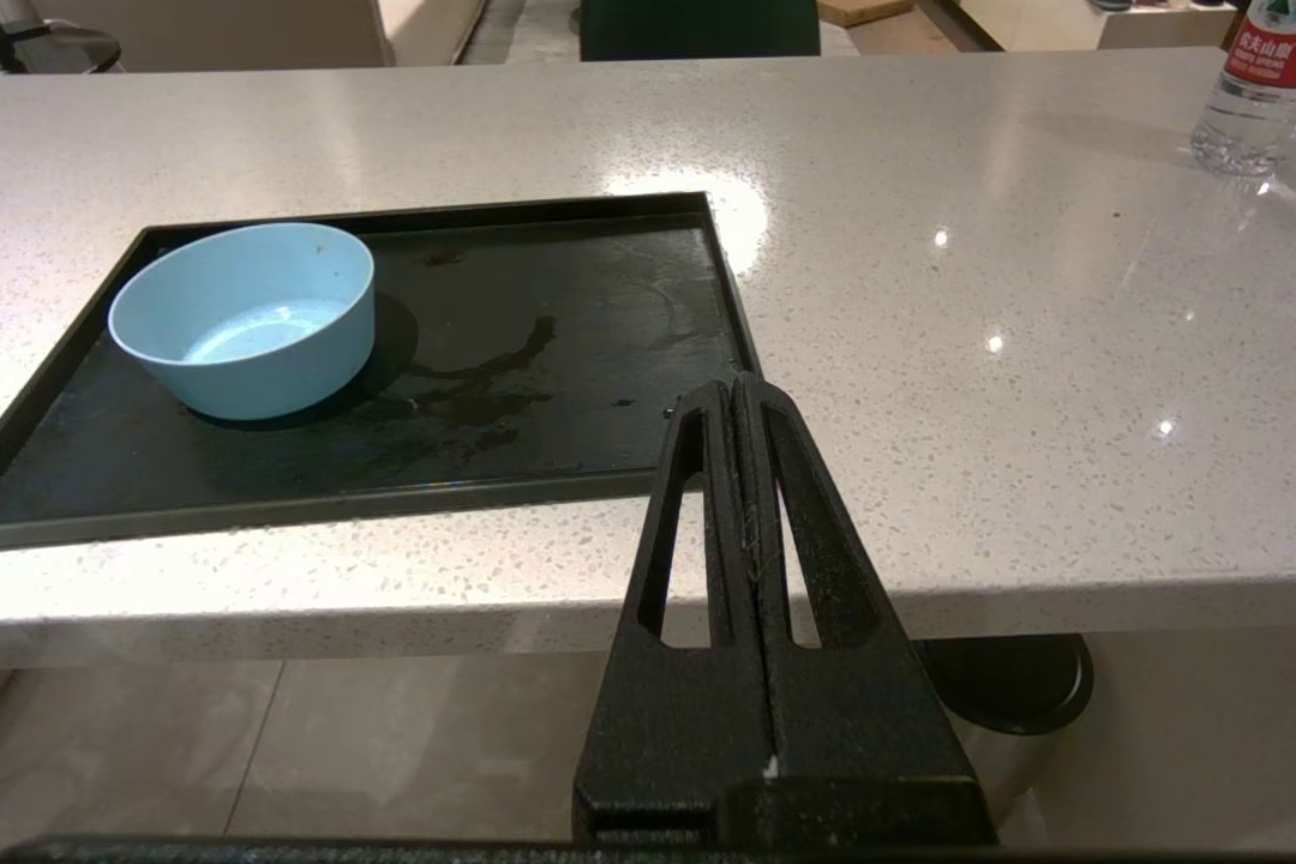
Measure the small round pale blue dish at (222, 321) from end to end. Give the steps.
Real size ≈ 12.4 cm
Edge pixels: (108, 321), (373, 321)
Size in pixels = 373 - 108 = 265 px
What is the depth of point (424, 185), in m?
0.539
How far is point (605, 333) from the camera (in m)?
0.422
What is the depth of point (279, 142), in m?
0.594
